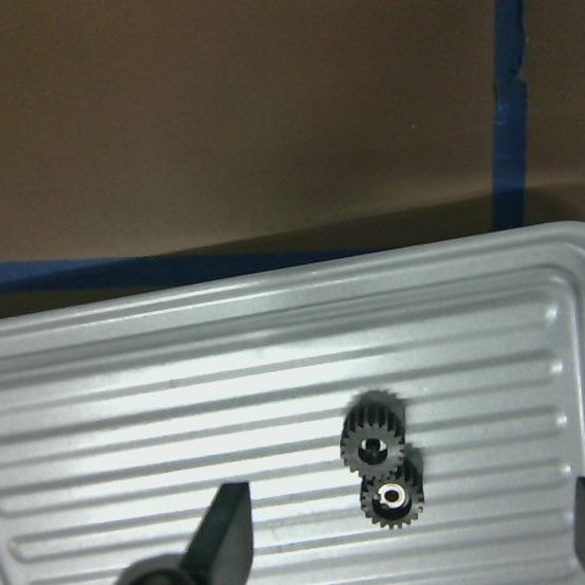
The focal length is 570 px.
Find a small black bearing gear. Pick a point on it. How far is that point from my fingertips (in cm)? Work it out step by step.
Where the fingertips would meet: pixel (409, 496), depth ≈ 16.0 cm
Small black bearing gear: pixel (372, 435), depth ≈ 18.3 cm
Forward = object depth - fingertip depth = 18.3 - 16.0 = 2.3 cm
Right of the fingertips ≈ -1.0 cm
Down from the fingertips ≈ -1.1 cm
Straight-line distance = √(forward² + right² + down²) = √(2.3² + (-1.0)² + (-1.1)²) = 2.7 cm
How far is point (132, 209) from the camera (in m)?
0.180
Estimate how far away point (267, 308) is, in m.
0.183
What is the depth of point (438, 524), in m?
0.205
